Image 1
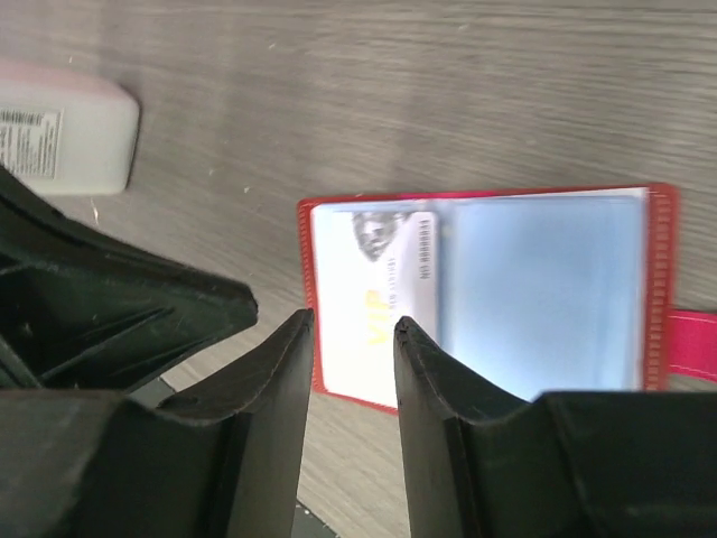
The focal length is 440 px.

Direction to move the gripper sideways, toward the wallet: right.
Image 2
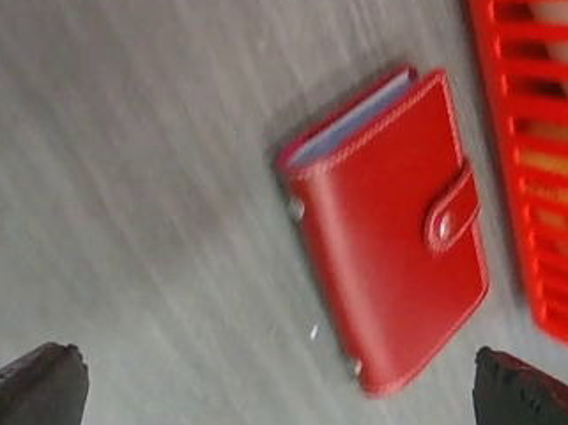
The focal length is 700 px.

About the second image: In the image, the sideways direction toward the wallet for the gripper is right.
